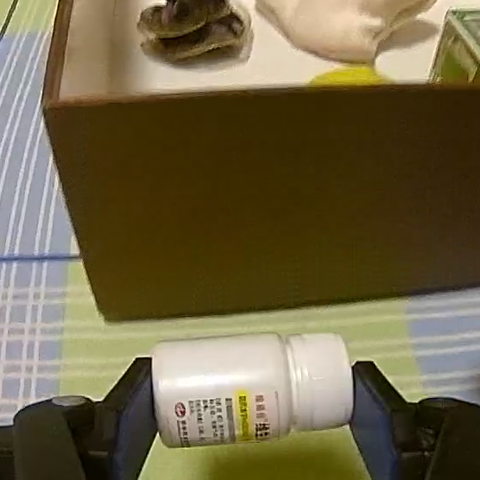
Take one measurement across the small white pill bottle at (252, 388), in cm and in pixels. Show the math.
Physical span: about 2.5 cm
Opposite edges: (248, 335), (256, 441)
Apparent span = sqrt((256 - 248)^2 + (441 - 335)^2) = 106 px
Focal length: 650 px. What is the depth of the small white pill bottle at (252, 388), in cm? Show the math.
Distance = focal length * physical span / apparent span = 650 * 2.5 / 106 = 15.3 cm
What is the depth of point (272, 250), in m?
0.237
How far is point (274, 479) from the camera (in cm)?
22.6
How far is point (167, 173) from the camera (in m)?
0.197
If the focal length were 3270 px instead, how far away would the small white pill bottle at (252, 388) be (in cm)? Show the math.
Distance = focal length * physical span / apparent span = 3270 * 2.5 / 106 = 77.1 cm
